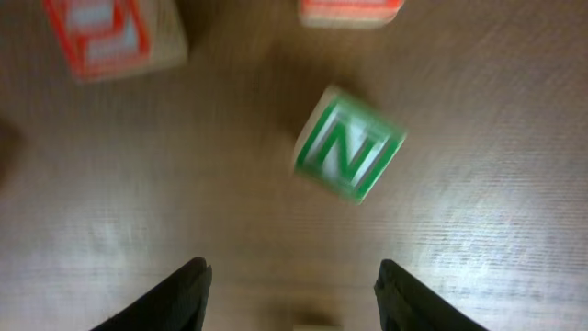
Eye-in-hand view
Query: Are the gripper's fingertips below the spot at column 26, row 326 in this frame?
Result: no
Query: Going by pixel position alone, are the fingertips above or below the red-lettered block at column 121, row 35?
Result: below
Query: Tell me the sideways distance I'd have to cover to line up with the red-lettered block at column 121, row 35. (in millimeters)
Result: left by 56 millimeters
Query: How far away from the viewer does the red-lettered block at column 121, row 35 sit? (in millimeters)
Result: 97 millimeters
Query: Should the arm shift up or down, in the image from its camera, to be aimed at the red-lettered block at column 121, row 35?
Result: up
